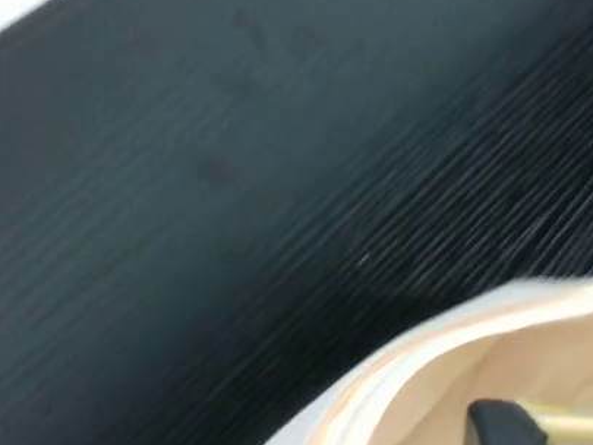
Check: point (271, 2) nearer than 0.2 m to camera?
nope
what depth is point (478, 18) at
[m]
0.377 m
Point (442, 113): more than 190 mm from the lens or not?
yep
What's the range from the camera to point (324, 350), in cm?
30.5 cm
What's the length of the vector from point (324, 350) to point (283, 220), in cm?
5.1 cm
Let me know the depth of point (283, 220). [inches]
12.7 in
